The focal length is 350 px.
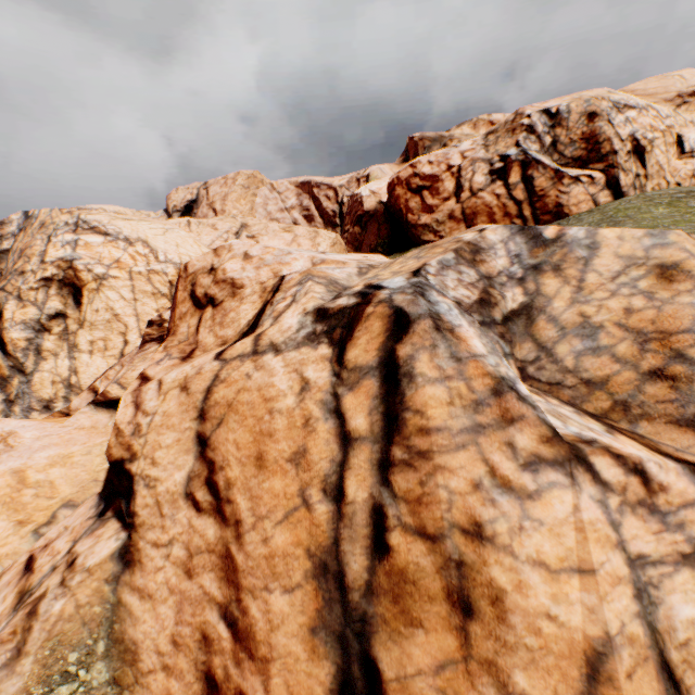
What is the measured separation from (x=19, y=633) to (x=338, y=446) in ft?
18.1

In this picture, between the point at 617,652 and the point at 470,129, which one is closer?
the point at 617,652

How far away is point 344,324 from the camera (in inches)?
224

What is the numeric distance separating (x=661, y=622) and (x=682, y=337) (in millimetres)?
3423

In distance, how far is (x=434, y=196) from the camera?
44938 mm

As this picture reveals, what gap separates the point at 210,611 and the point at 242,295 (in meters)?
5.92

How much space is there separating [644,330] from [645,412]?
123 cm

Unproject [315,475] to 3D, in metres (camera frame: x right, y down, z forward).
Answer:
(-0.46, 1.82, 4.95)

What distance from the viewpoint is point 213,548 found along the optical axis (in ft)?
18.1

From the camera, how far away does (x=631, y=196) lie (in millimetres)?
37312

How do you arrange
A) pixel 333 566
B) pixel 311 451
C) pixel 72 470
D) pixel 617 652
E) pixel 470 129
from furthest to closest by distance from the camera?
pixel 470 129, pixel 72 470, pixel 311 451, pixel 333 566, pixel 617 652

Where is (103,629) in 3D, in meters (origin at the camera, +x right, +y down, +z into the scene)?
(-3.90, 4.51, 5.56)

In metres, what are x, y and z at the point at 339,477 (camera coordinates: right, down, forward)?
(-0.11, 1.80, 4.82)

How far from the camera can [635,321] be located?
199 inches

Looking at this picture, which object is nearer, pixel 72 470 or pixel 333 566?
pixel 333 566

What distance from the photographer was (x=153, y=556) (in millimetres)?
5770

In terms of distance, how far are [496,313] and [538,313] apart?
2.32 feet

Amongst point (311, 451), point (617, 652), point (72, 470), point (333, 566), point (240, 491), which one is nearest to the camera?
point (617, 652)

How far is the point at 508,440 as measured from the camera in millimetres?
4156

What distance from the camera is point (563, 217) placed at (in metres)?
39.0

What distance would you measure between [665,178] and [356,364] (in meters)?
54.3

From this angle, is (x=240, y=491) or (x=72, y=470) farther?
(x=72, y=470)

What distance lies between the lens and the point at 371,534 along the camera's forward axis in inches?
173
